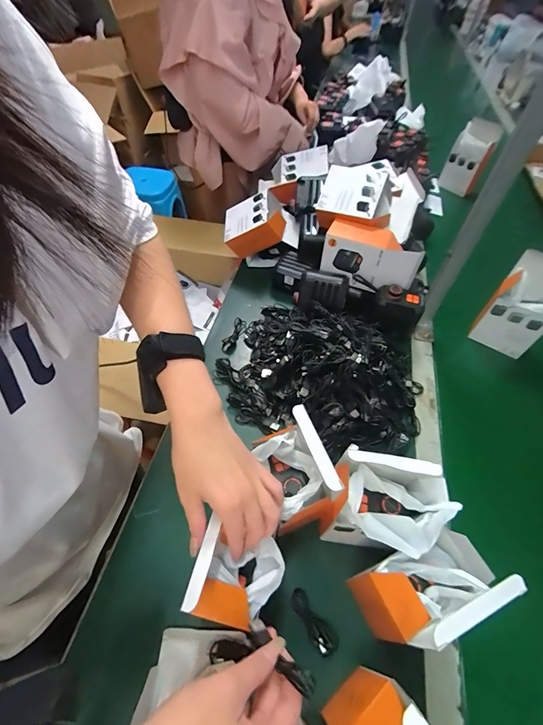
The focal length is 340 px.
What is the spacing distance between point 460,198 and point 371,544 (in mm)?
1124

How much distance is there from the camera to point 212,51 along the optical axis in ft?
2.416

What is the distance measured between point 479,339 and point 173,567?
69.4 cm

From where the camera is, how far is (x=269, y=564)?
0.334 meters

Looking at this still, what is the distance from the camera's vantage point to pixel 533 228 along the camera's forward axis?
1041 millimetres

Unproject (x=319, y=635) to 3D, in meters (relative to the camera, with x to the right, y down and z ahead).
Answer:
(0.054, 0.311, 0.386)

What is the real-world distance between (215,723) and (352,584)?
24.0cm

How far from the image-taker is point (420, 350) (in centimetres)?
66.9

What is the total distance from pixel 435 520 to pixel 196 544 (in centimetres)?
23.2

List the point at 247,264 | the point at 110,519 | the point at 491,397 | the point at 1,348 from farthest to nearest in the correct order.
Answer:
the point at 247,264 > the point at 491,397 > the point at 110,519 > the point at 1,348

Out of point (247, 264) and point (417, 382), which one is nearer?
point (417, 382)

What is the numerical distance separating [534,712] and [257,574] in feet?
1.357

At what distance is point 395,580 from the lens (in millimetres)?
317

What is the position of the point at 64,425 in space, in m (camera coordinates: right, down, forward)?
(-0.158, 0.048, 0.258)

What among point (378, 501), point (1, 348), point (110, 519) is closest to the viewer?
point (1, 348)

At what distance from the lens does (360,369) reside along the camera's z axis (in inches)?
21.44

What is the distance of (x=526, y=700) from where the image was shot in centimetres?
42.6

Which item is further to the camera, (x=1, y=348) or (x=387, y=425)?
(x=387, y=425)

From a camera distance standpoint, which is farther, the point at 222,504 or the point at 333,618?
the point at 333,618

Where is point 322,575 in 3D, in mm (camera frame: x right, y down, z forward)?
(64, 269, 427)

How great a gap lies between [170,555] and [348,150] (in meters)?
0.968

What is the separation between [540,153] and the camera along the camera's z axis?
1.230 meters

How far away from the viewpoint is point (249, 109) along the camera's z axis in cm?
83.1
